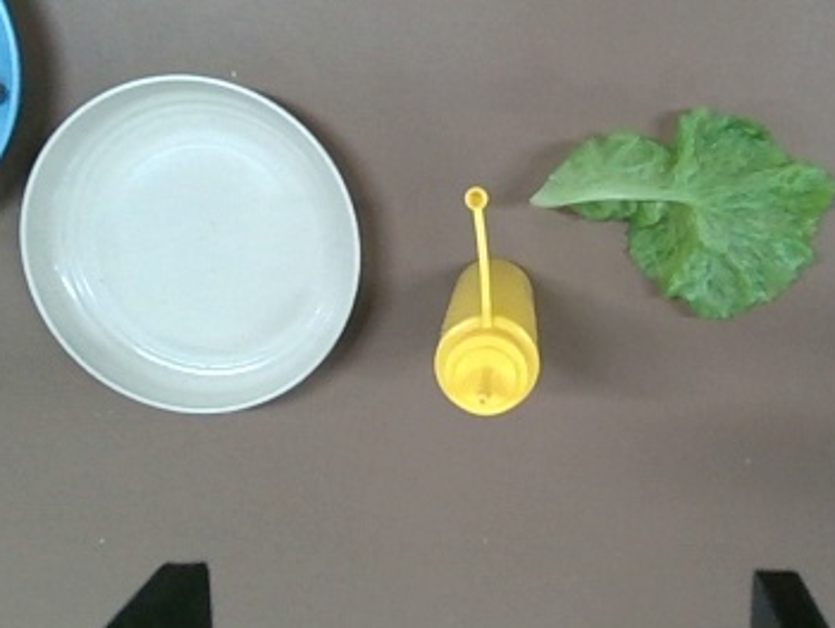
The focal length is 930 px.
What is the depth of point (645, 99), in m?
0.539
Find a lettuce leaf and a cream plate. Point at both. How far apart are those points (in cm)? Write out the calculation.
Lettuce leaf: pixel (721, 208), depth ≈ 53.0 cm
Cream plate: pixel (187, 220), depth ≈ 54.7 cm
Difference across the image ≈ 31.4 cm
Depth difference = 54.7 − 53.0 = 1.7 cm
Straight-line distance = √(difference across the image² + depth difference²) = √(31.4² + 1.7²) = 31.4 cm
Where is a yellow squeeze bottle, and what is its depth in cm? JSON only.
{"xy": [487, 345], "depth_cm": 41.2}
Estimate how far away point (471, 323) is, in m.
0.424
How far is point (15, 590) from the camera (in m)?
0.602
